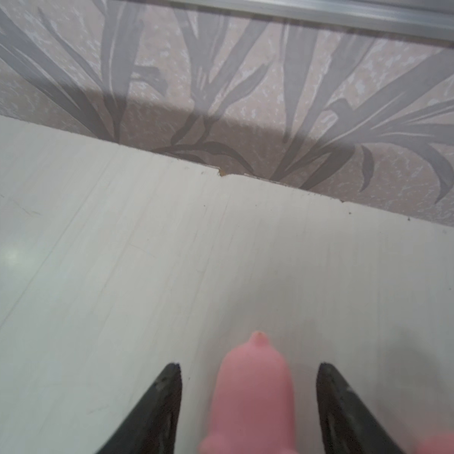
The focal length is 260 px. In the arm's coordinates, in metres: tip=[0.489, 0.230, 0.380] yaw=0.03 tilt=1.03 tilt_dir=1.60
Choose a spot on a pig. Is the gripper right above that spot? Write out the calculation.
Pig: at (252, 392)
Spot straight below the gripper: (242, 375)
Offset right in the image ≈ 0.004 m
Offset up in the image ≈ -0.005 m
Image right, in the arm's axes = (cos(yaw), sin(yaw)) = (cos(0.03), sin(0.03)) = (1.000, 0.030)
Image up, in the arm's axes = (-sin(yaw), cos(yaw)) = (-0.030, 1.000)
Move = offset right · image right + offset up · image up = 0.004 · (1.000, 0.030) + (-0.005) · (-0.030, 1.000) = (0.004, -0.005) m
New position = tip + move = (0.489, 0.230) + (0.004, -0.005) = (0.493, 0.225) m
Length of the move = √(0.004² + (-0.005)²) = 0.006 m
Lined up (within 0.02 m)? 0.006 < 0.02, so yes
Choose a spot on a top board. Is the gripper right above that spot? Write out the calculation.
Top board: at (89, 255)
Spot straight below the gripper: (242, 375)
Offset right in the image ≈ -0.079 m
Offset up in the image ≈ 0.053 m
Image right, in the arm's axes = (cos(yaw), sin(yaw)) = (cos(0.03), sin(0.03)) = (1.000, 0.030)
Image up, in the arm's axes = (-sin(yaw), cos(yaw)) = (-0.030, 1.000)
Move = offset right · image right + offset up · image up = -0.079 · (1.000, 0.030) + 0.053 · (-0.030, 1.000) = (-0.081, 0.051) m
New position = tip + move = (0.489, 0.230) + (-0.081, 0.051) = (0.408, 0.281) m
Length of the move = √((-0.081)² + 0.051²) = 0.096 m
Lined up (within 0.02 m)? 0.096 ≥ 0.02, so no
